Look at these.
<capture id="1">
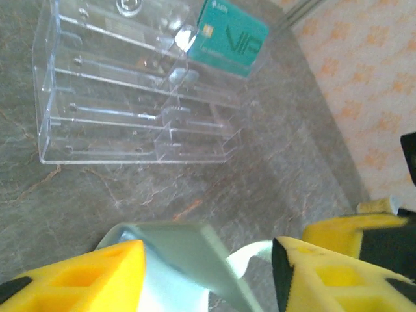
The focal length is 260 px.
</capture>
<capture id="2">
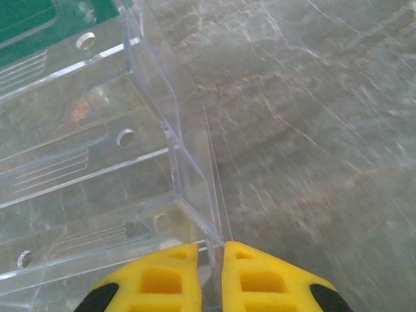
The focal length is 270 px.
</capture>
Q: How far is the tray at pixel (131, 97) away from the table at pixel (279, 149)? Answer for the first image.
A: approx. 0.256 m
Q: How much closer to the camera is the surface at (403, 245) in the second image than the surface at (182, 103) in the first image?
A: 0.204 m
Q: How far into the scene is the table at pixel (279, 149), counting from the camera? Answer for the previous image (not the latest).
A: approx. 0.415 m
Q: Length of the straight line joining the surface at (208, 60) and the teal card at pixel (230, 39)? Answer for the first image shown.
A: approx. 0.030 m
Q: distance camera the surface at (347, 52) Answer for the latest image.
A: approx. 0.132 m
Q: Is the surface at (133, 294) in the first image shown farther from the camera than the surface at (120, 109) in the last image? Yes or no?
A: no
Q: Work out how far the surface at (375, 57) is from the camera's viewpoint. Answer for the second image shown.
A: approx. 0.127 m
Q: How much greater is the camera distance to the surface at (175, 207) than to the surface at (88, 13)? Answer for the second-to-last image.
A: approx. 0.076 m
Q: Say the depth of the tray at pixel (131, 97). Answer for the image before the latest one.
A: approx. 0.259 m
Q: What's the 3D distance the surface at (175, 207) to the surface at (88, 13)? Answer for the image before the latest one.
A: approx. 0.170 m
